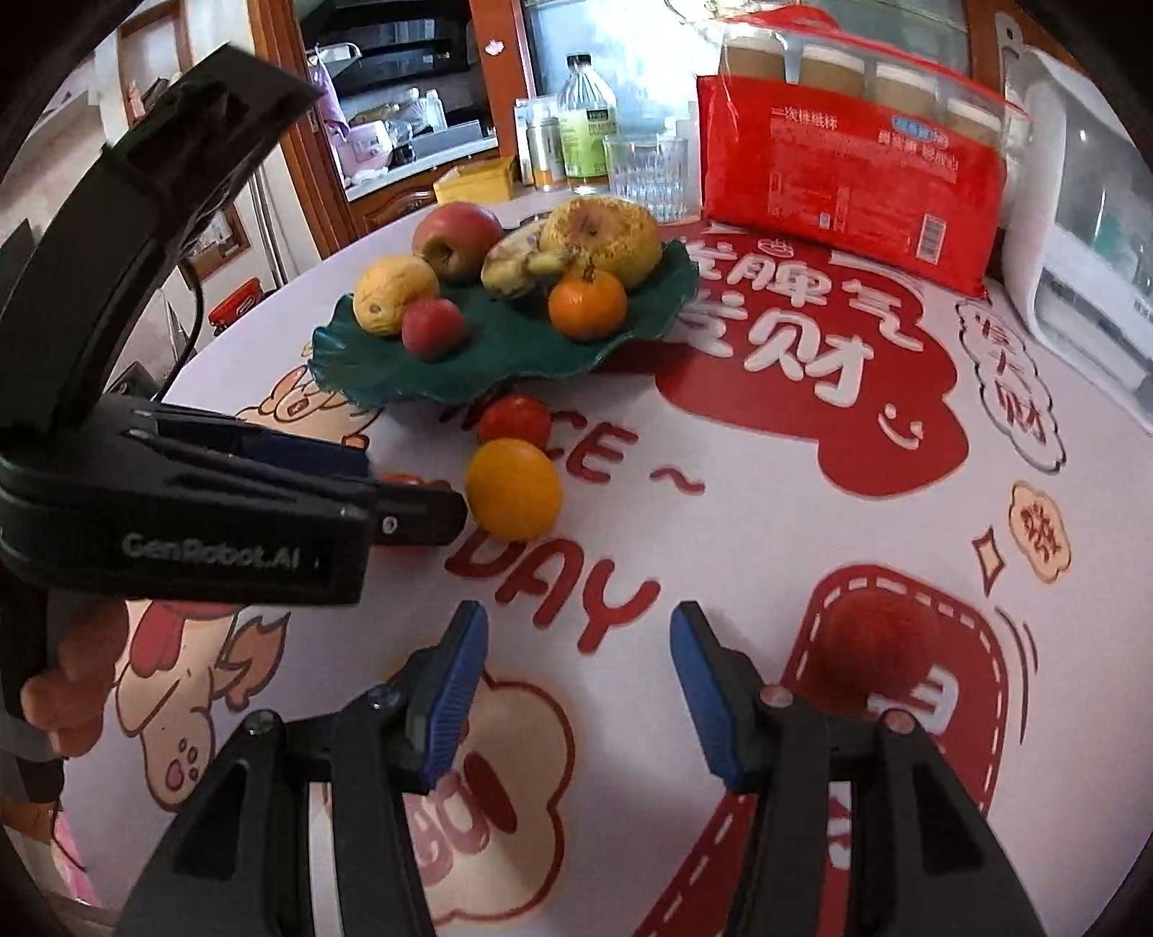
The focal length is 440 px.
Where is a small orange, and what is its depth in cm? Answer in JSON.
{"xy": [514, 492], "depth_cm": 13.5}
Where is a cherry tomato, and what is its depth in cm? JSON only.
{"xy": [514, 418], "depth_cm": 16.0}
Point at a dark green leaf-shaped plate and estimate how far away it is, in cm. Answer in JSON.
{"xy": [514, 339], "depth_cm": 22.4}
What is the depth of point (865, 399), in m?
0.179
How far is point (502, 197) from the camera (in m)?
0.477
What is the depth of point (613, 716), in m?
0.112
